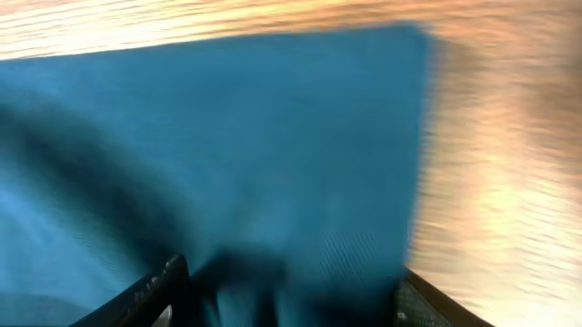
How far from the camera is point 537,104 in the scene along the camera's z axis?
84mm

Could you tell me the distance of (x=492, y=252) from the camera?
0.09 m

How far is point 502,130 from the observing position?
8.7cm

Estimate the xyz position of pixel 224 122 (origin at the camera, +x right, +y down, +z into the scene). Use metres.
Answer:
(-0.023, -0.015, 0.108)

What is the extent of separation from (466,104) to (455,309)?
0.06 m

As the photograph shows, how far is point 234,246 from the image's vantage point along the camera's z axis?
0.11 metres

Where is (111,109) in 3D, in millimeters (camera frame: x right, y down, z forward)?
(-71, -21, 118)

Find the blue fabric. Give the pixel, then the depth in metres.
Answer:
[255,136], 0.106 metres

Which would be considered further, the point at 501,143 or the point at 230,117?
the point at 230,117

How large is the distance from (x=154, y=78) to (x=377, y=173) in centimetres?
9.1

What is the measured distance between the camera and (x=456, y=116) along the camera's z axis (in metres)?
0.09

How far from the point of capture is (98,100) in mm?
119

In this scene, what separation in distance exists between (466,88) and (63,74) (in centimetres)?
15.3

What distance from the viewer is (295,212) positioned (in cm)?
10.4

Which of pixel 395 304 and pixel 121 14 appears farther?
pixel 121 14

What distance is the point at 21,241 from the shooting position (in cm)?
13.1
